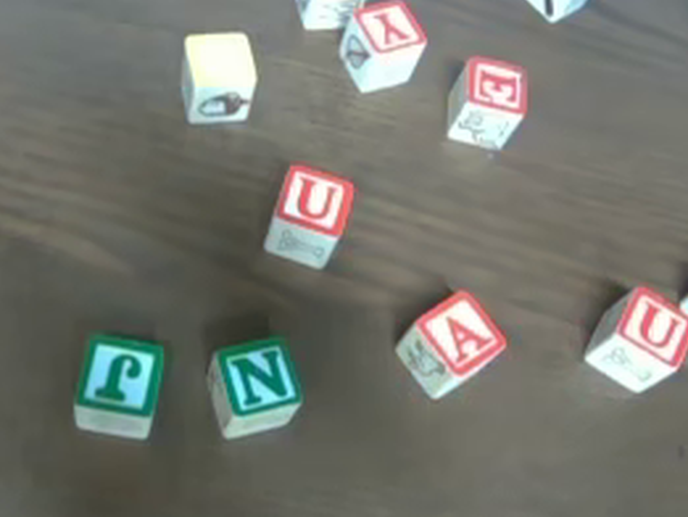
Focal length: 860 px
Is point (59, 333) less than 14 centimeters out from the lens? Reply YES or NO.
NO.
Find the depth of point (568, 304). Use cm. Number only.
42.2
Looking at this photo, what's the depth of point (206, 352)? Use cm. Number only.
36.4
